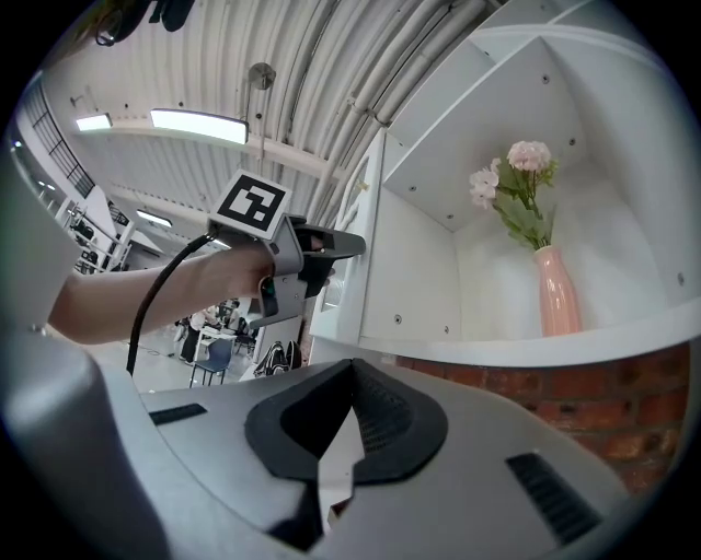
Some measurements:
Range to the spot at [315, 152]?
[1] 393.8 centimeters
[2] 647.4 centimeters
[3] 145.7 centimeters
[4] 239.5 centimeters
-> 3
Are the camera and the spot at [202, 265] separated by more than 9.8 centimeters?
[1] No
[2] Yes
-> 2
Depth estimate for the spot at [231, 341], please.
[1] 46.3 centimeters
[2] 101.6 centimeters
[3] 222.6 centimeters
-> 3
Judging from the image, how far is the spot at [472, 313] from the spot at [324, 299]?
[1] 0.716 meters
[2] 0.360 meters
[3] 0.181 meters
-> 2
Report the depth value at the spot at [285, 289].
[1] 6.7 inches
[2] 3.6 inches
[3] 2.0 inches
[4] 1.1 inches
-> 1
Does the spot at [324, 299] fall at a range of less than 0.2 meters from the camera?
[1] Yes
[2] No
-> 2
